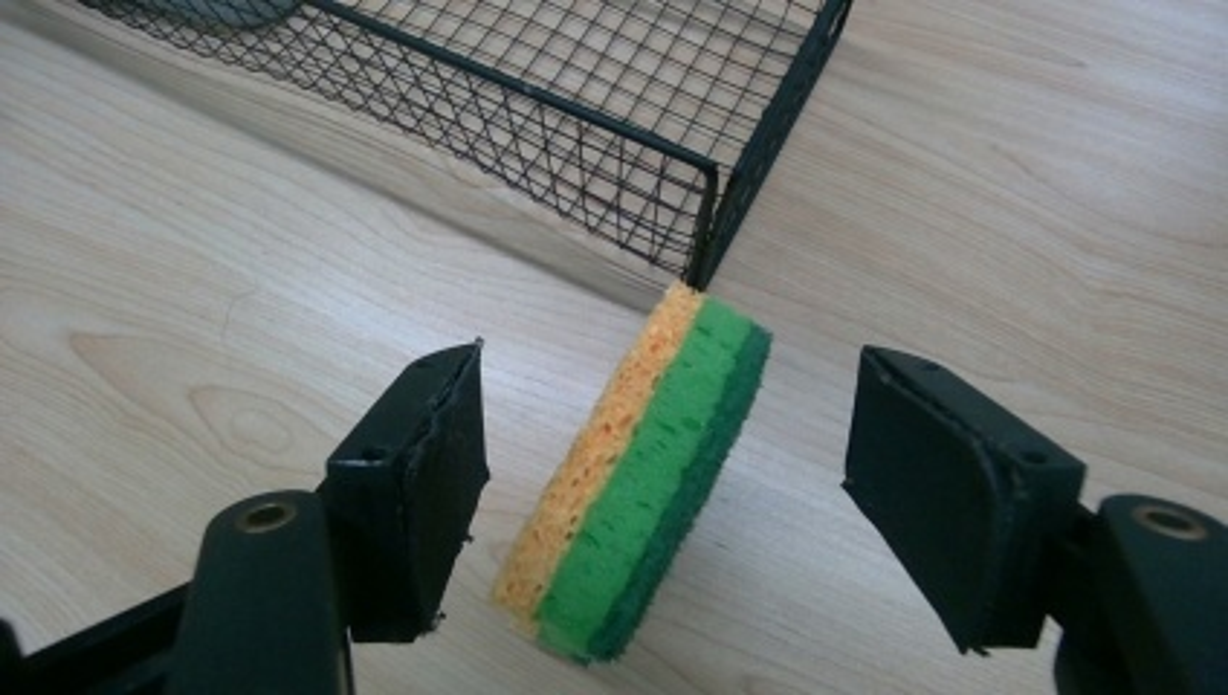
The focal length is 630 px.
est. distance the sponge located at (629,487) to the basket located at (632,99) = 7.9 inches.
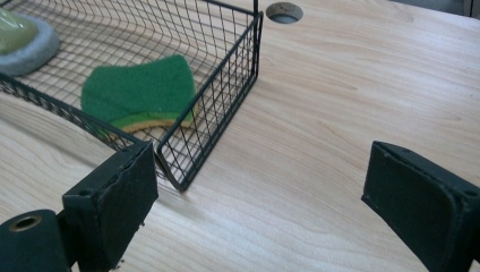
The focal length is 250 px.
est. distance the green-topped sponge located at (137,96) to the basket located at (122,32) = 5.5 inches.
